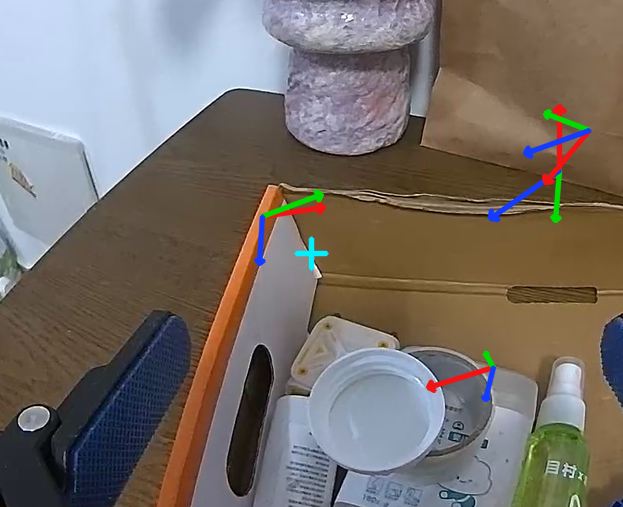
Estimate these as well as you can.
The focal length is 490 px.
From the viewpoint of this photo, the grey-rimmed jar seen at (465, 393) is 15.7 centimetres away.
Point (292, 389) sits 20.6 centimetres from the camera.
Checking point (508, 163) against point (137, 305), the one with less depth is point (137, 305).
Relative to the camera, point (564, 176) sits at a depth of 33.9 centimetres.
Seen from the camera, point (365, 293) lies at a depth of 27.9 centimetres.
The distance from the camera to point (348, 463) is 13.1 centimetres.
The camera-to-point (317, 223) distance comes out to 25.7 centimetres.
